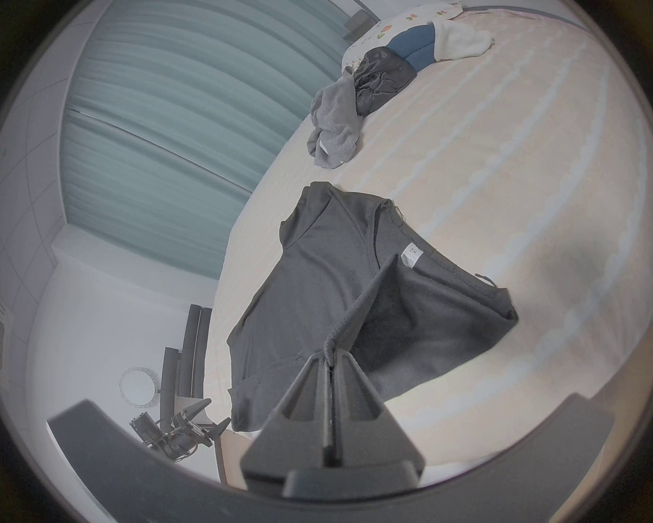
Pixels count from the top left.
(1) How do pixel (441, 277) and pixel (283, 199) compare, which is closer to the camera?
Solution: pixel (441, 277)
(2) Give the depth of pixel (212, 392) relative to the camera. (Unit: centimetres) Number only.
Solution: 57.7
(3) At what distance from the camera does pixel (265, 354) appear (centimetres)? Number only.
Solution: 33.5
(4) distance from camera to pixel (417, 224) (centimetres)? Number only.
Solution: 18.6
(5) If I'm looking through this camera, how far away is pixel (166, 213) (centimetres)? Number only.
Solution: 149.3
